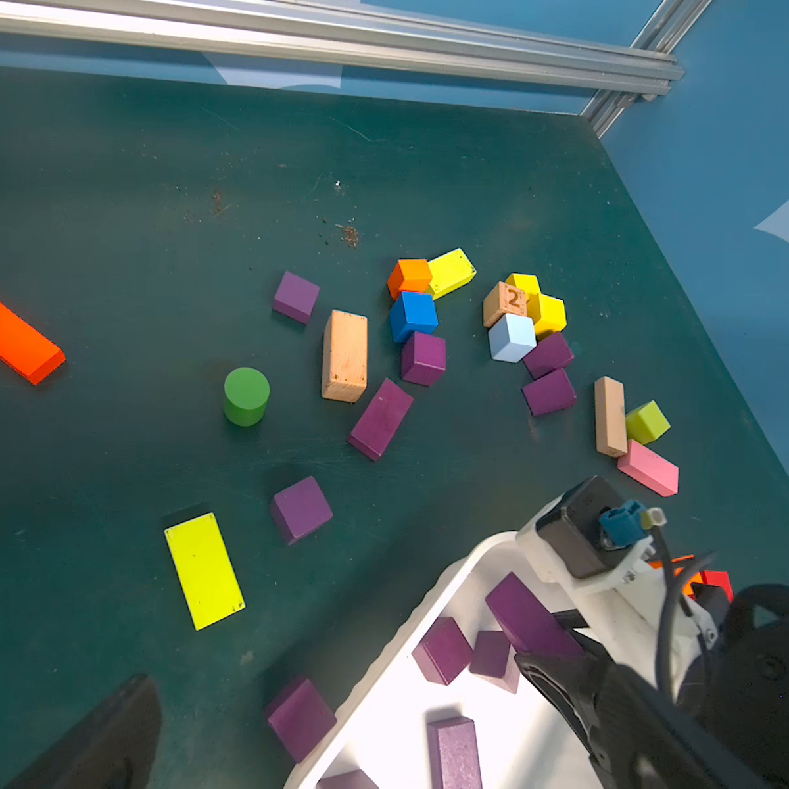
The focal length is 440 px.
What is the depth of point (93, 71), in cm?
36.7
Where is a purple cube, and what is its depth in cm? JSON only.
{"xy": [298, 717], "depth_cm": 24.7}
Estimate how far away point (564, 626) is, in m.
0.276
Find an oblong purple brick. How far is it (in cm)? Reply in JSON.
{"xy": [528, 615], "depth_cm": 28.3}
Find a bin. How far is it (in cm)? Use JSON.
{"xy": [515, 717], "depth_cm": 31.8}
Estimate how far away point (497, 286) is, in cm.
41.5
